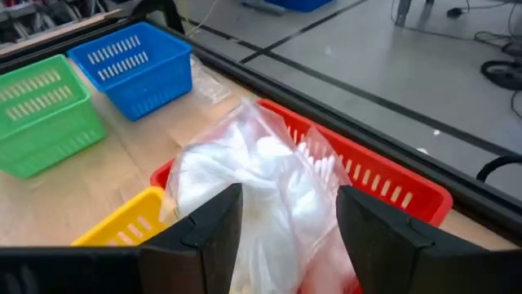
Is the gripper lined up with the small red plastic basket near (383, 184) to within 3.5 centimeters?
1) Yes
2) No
2
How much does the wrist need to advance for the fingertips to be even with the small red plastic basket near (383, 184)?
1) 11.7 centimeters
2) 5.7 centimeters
2
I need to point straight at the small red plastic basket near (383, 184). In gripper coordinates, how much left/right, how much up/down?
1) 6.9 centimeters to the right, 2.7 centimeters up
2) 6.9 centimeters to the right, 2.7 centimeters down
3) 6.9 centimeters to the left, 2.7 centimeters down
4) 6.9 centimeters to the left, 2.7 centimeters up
2
